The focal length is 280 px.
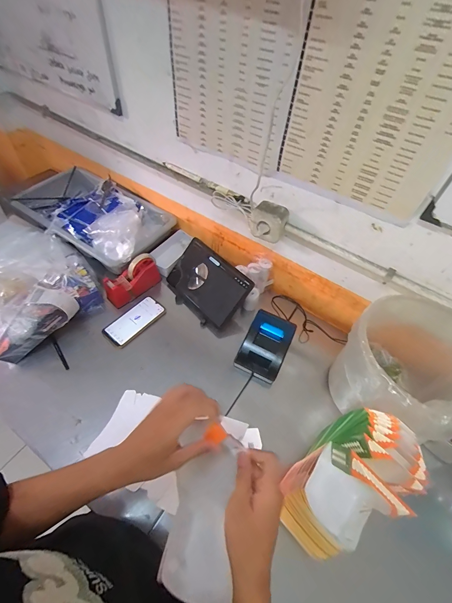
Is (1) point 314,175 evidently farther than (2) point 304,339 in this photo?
No

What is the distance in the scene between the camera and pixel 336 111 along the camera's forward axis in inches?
19.11

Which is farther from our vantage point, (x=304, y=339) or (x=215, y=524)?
(x=304, y=339)

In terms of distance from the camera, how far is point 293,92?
0.51 m

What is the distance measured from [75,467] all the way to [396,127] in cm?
70.3

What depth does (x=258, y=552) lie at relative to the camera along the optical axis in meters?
0.32

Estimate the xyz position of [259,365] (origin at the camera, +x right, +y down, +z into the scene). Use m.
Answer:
(0.083, 0.160, 0.697)

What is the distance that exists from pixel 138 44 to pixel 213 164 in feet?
1.05

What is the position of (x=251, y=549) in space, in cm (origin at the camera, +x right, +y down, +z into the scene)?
(2.9, 28.3, 32.1)

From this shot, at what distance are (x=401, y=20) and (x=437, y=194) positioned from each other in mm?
255

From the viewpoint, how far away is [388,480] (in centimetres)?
42.5

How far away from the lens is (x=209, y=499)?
42.1cm

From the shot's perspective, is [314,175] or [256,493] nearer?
[256,493]

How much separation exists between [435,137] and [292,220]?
314 mm

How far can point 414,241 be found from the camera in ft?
1.85

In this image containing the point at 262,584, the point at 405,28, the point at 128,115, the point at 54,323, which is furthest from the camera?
the point at 128,115

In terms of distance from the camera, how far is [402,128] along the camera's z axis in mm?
453

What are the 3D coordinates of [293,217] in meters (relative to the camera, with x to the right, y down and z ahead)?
(0.168, -0.208, 0.697)

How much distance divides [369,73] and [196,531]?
2.407ft

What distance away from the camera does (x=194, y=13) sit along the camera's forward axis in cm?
50.7

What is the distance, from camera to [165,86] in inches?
31.58

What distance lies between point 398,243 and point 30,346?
889mm

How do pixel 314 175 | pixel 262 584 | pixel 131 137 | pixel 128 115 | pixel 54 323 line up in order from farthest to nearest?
pixel 131 137 → pixel 128 115 → pixel 54 323 → pixel 314 175 → pixel 262 584
